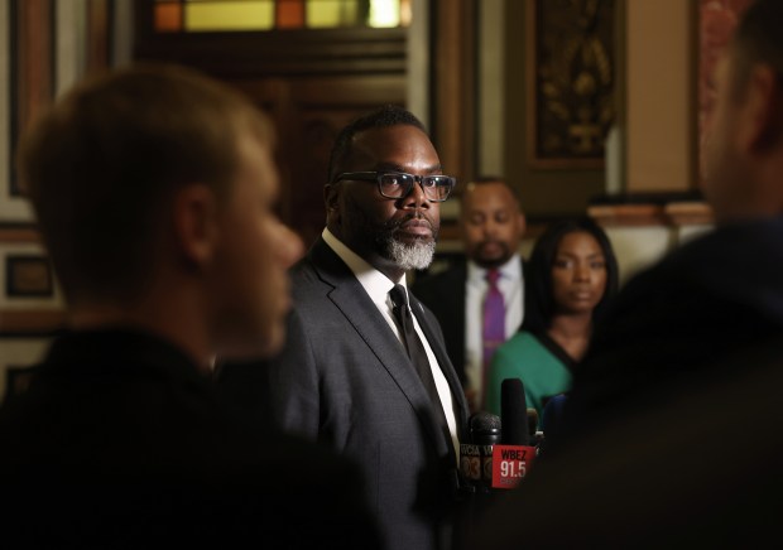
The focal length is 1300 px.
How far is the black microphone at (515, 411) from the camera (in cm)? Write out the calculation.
Opposite edges: (514, 378), (515, 445)
Physical size across the view ≈ 11.7 cm
Apparent size = √((515 - 514)² + (445 - 378)²) = 67 px
Distance = focal length × physical size / apparent size = 1300 × 11.7 / 67 = 227.0 cm
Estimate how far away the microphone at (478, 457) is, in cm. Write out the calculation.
Opposite edges: (486, 412), (470, 491)
Physical size across the view ≈ 14.6 cm
Apparent size = √((486 - 470)² + (491 - 412)²) = 81 px
Distance = focal length × physical size / apparent size = 1300 × 14.6 / 81 = 234.3 cm
